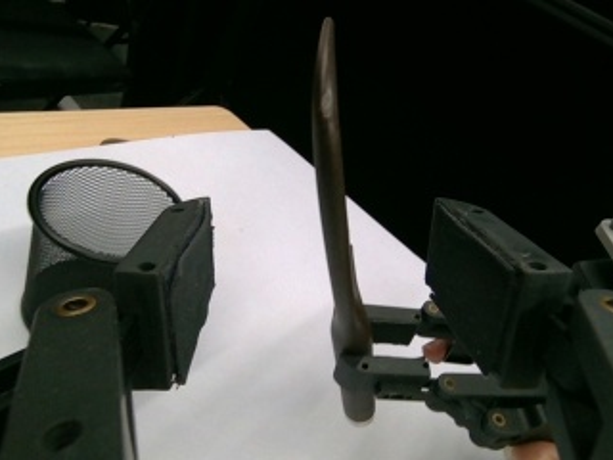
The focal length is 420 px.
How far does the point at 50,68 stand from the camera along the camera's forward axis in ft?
2.995

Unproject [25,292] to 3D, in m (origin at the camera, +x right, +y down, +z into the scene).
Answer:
(-0.179, 0.040, 0.258)

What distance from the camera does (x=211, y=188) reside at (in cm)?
47.5

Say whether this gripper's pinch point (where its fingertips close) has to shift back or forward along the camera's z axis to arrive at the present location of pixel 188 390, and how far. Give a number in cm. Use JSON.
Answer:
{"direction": "forward", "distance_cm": 17.5}

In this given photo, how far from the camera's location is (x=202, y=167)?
49.5 centimetres

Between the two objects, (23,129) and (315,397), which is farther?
(23,129)

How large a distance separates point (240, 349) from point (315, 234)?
0.203 meters

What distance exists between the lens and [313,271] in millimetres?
450

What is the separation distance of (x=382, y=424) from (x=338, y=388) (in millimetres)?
46

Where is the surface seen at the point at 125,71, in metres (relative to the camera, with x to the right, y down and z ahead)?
(-0.478, -0.418, 1.080)

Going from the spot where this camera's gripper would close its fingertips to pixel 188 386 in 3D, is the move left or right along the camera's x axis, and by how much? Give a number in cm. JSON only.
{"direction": "left", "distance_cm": 9.0}

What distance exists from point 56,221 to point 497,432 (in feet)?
0.860

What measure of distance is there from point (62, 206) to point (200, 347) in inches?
5.58

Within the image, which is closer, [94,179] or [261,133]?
[94,179]

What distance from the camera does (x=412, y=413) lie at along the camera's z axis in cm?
36.9

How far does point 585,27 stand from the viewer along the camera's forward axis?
36.01 inches

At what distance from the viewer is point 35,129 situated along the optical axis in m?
0.439

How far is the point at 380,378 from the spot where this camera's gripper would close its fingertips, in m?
0.095

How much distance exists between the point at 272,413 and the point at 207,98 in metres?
1.364

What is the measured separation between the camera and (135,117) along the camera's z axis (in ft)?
1.796

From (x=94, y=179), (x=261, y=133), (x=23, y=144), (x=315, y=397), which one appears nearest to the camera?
(x=94, y=179)

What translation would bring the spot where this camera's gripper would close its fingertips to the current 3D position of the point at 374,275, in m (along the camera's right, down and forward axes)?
(0.074, 0.052, 0.389)

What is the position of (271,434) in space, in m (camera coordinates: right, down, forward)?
(-0.025, 0.145, 0.293)

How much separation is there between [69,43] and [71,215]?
99.1 cm

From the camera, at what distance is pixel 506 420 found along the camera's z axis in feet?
0.578

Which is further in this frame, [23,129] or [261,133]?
[261,133]

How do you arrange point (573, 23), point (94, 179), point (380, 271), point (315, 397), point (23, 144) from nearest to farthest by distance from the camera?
point (94, 179), point (315, 397), point (23, 144), point (380, 271), point (573, 23)
